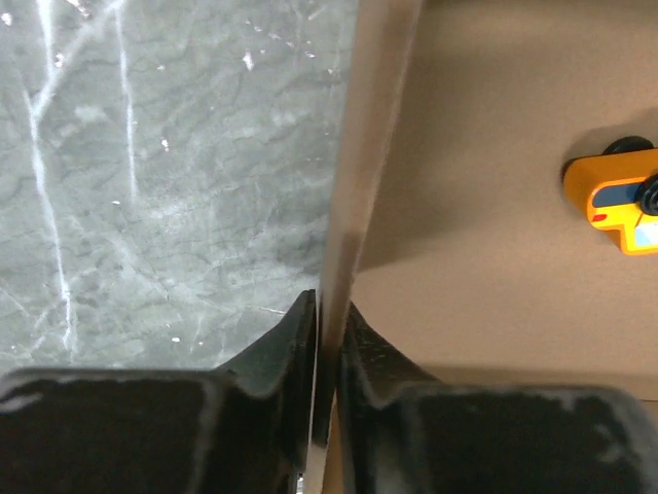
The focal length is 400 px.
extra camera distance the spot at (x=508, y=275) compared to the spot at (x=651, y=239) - 3.5 cm.
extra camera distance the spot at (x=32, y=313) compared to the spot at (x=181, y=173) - 3.1 cm.
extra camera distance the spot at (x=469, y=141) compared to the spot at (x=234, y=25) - 2.5 cm.
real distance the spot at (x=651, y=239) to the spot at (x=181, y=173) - 16.0 cm.
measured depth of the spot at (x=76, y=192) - 13.8 cm.
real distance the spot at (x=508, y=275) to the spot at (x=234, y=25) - 13.9 cm.
